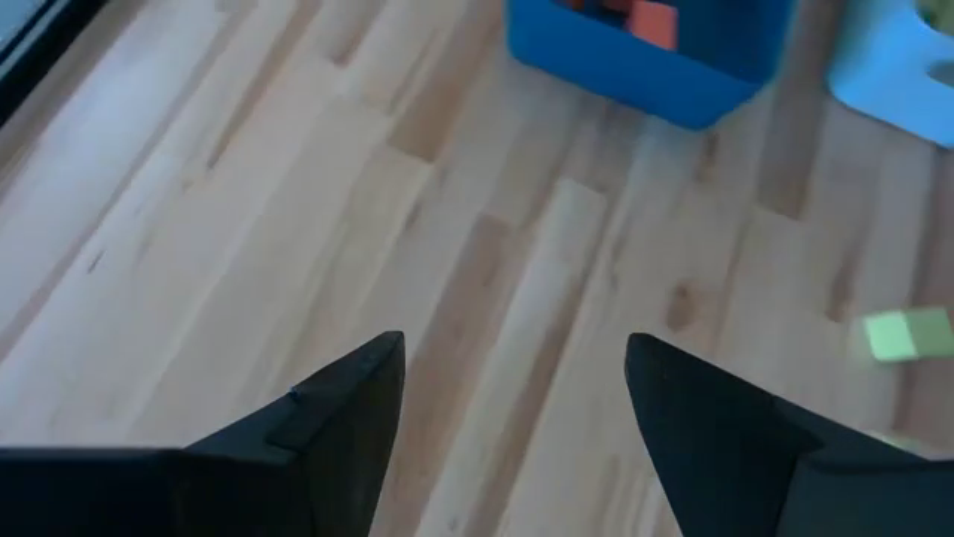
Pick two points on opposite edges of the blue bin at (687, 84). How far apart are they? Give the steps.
True span ≈ 16.5 cm
Opposite edges: (531, 64), (777, 64)
Span in pixels = 777 − 531 = 246 px
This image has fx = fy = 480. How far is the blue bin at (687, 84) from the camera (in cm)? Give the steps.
Depth = focal length × true span / span in pixels = 480 × 16.5 / 246 = 32.2 cm
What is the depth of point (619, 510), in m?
0.284
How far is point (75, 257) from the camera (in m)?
0.304
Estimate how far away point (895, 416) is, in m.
0.319
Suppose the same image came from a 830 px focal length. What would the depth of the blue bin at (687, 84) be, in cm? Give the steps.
Depth = focal length × true span / span in pixels = 830 × 16.5 / 246 = 55.7 cm
